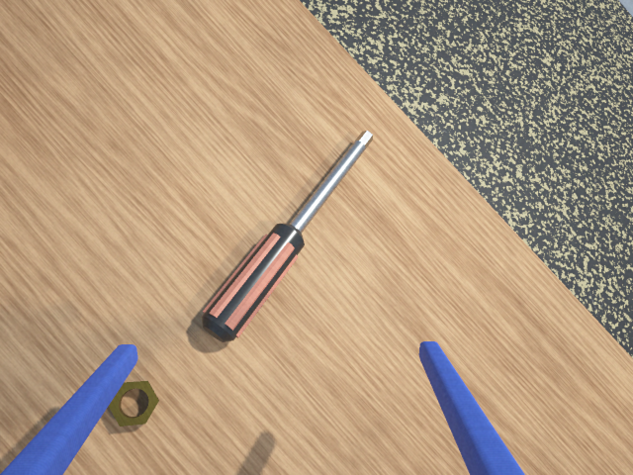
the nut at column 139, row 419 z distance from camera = 16.5 centimeters
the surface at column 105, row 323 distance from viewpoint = 18.0 centimeters
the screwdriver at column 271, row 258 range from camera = 19.3 centimeters
